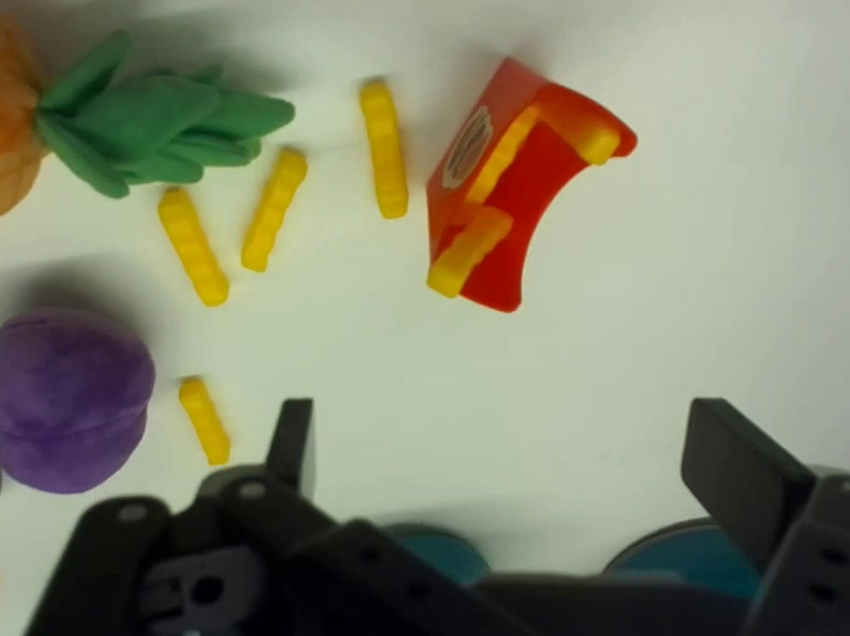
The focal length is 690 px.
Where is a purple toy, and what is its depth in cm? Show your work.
Location: (65, 370)
Opposite edges: (42, 489), (79, 311)
Size in pixels = sqrt((79 - 42)^2 + (489 - 311)^2) = 182 px
True size ≈ 7.6 cm
Depth = focal length * true size / size in pixels = 690 * 7.6 / 182 = 28.8 cm
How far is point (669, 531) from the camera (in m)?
0.439
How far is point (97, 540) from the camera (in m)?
0.102
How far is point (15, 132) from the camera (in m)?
0.208
